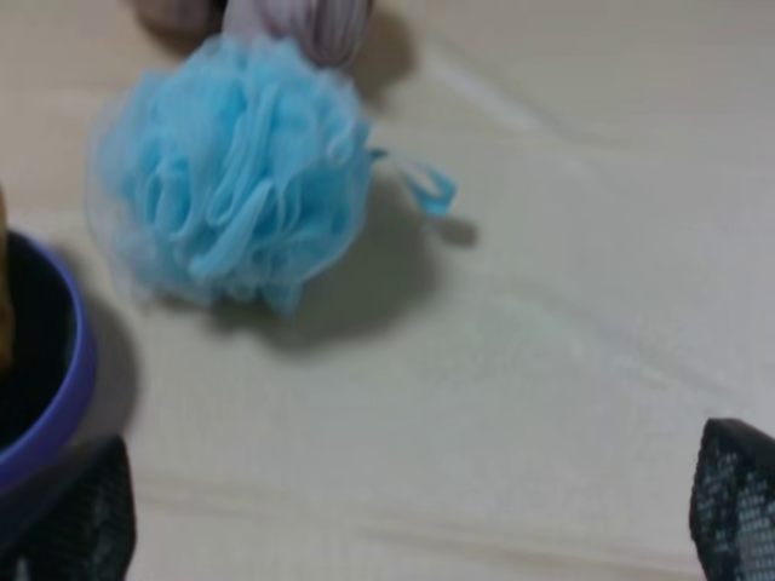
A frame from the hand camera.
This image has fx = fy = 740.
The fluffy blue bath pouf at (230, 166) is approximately 0.137 metres in width.
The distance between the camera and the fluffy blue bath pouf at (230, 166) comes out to 0.336 metres.
